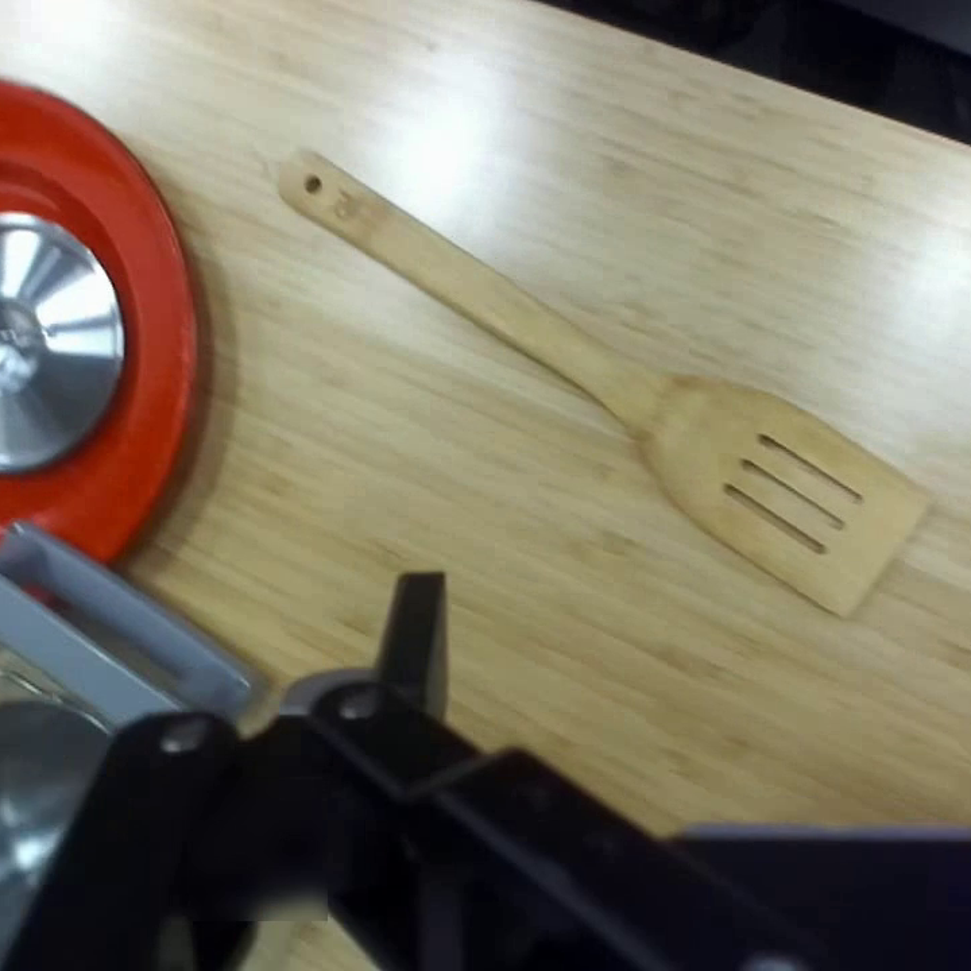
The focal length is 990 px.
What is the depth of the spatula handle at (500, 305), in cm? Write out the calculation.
Physical span ≈ 19.5 cm
Endpoints: (284, 164), (654, 407)
Span in pixels = √((654 − 284)² + (407 − 164)²) = 443 px
Depth = focal length × physical span ÷ span in pixels = 990 × 19.5 ÷ 443 = 43.6 cm
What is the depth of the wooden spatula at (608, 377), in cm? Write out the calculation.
Physical span ≈ 30.4 cm
Endpoints: (282, 167), (890, 558)
Span in pixels = √((890 − 282)² + (558 − 167)²) = 723 px
Depth = focal length × physical span ÷ span in pixels = 990 × 30.4 ÷ 723 = 41.6 cm
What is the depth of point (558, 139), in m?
0.415
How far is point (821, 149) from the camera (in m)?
0.392
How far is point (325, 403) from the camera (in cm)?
43.7
